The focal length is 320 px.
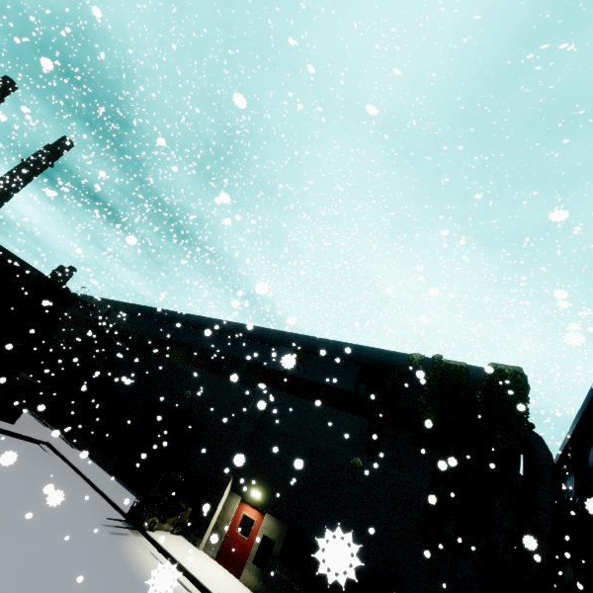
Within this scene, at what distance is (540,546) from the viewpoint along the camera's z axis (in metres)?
10.4

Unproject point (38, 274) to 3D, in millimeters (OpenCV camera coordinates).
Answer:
(-16202, -1335, 20169)

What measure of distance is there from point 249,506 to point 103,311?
989 inches

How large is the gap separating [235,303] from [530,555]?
43.5ft

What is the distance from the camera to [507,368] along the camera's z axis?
1280 cm

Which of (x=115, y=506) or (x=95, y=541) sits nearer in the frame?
(x=95, y=541)

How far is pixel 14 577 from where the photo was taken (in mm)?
7538

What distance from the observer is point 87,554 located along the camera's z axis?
994 cm

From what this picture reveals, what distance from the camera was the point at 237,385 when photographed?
61.4 ft

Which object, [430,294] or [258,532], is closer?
[430,294]

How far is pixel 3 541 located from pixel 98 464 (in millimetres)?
12465

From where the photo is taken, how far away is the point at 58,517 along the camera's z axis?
1140 centimetres

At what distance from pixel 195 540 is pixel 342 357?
10.5m

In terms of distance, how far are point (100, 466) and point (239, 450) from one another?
32.5 feet

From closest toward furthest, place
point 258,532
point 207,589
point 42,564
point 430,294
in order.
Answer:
point 430,294
point 42,564
point 207,589
point 258,532

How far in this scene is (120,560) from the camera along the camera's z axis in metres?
10.5

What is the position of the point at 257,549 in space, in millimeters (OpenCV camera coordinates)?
(-1575, 10345, 13103)

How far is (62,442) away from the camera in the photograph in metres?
21.5

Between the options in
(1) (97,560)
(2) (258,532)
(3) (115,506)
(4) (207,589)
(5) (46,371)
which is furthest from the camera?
(5) (46,371)

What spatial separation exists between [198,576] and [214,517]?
3.21 m

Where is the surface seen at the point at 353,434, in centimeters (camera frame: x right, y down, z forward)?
(256, 620, 1417)

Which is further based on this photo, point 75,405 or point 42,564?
point 75,405

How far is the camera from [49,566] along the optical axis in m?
8.53
